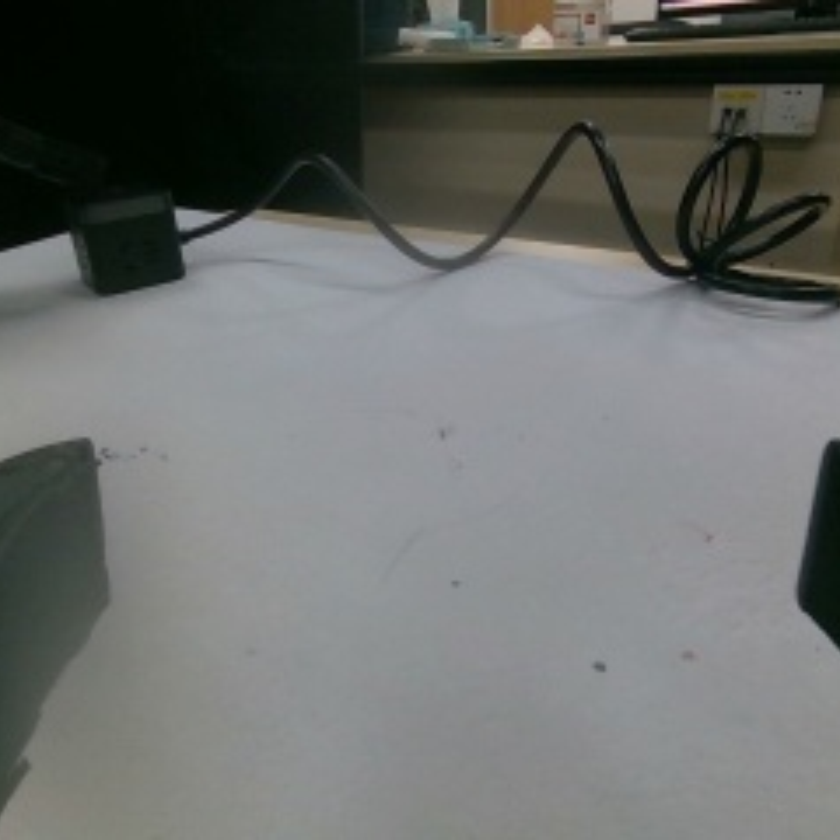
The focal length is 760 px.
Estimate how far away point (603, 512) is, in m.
0.242
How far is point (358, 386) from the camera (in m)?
0.338
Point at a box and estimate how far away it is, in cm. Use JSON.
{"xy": [127, 243], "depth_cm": 47.7}
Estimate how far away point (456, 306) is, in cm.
41.9
